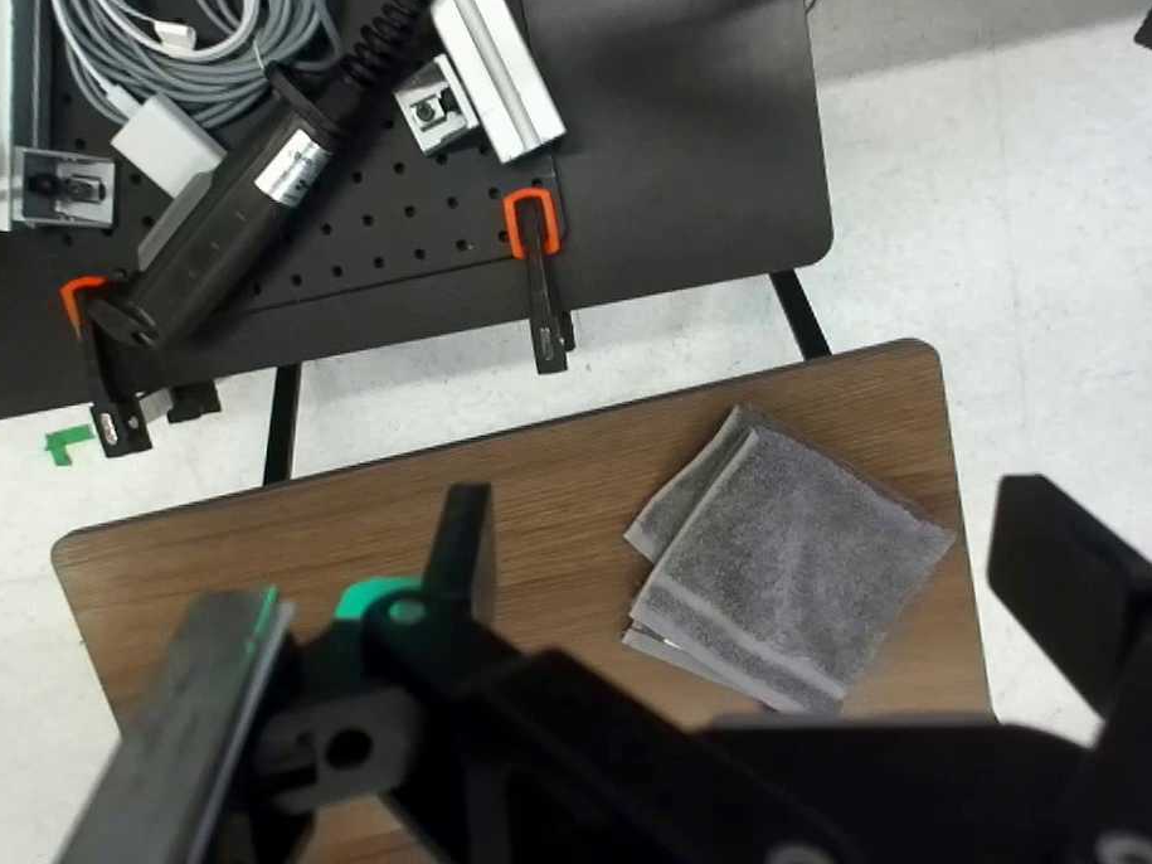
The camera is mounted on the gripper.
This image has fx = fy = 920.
the towel at (x=793, y=563) width, estimated - 19.0 cm
distance between the towel at (x=793, y=563) and the black bench at (x=691, y=121) - 30.6 cm
sensor-to-towel at (x=793, y=563) distance - 64.2 cm
